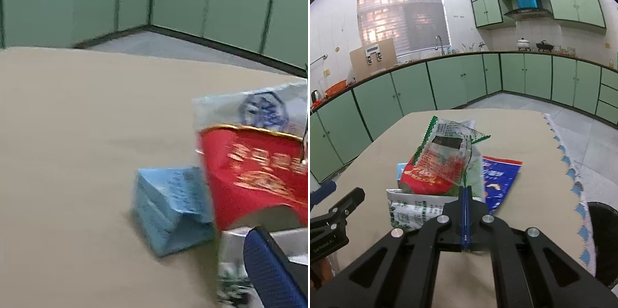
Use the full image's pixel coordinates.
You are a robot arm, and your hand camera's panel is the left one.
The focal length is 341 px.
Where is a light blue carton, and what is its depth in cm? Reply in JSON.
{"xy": [168, 208], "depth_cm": 20.8}
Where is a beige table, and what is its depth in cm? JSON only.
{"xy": [7, 146], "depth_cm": 29.7}
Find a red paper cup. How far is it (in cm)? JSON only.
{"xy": [262, 179], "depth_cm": 18.7}
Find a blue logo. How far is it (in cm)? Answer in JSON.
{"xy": [256, 107], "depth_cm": 23.6}
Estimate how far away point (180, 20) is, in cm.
242.2
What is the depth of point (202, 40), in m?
2.384
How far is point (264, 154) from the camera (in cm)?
20.3
